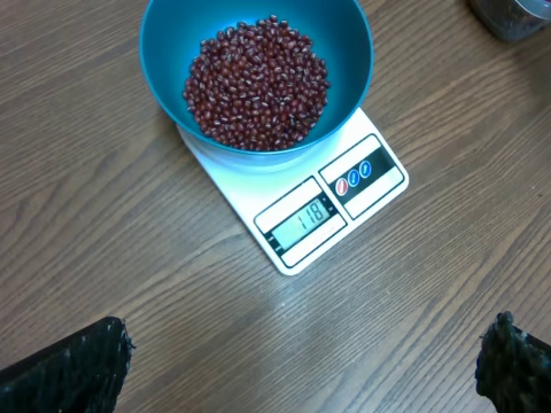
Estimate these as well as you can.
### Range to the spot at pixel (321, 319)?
33.1 cm

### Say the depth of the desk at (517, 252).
35.0 cm

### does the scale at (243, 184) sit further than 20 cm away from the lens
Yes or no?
yes

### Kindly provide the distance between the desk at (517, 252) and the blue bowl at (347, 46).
26.0 cm

